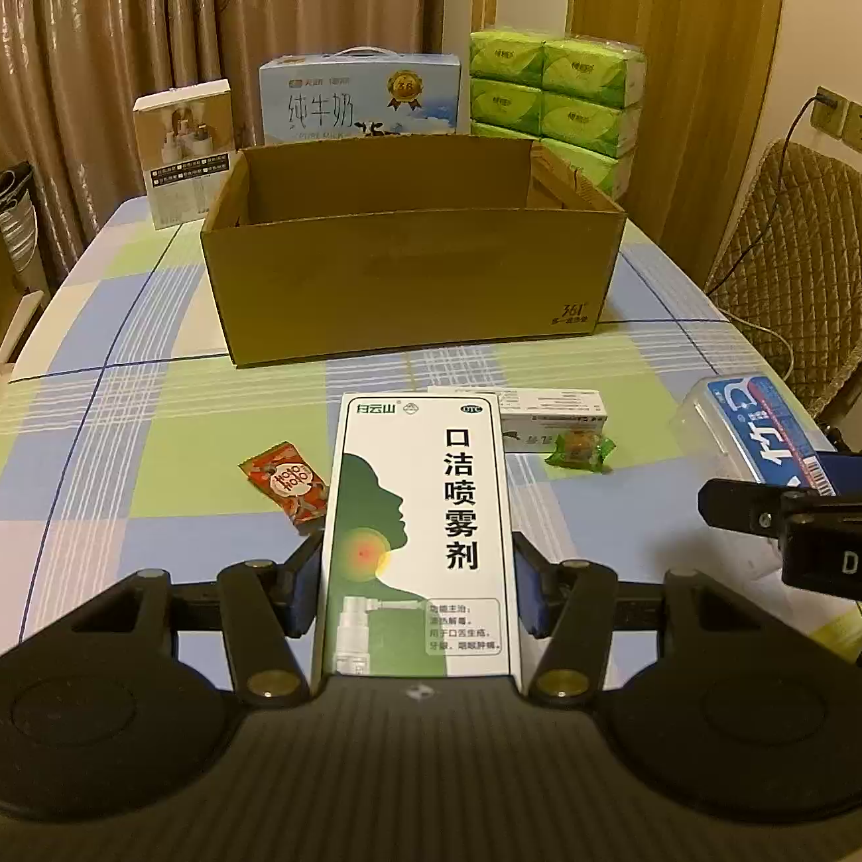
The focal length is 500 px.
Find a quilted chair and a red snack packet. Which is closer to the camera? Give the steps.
Quilted chair: pixel (817, 279), depth: about 65.2 cm
Red snack packet: pixel (287, 485), depth: about 30.0 cm
Compare the depths: 30.0 < 65.2
Closer to the camera: red snack packet
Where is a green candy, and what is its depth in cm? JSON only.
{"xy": [579, 451], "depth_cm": 32.5}
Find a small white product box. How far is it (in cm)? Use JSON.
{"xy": [187, 153], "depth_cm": 52.7}
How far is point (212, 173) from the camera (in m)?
0.562
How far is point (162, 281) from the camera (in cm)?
49.6
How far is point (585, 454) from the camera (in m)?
0.325
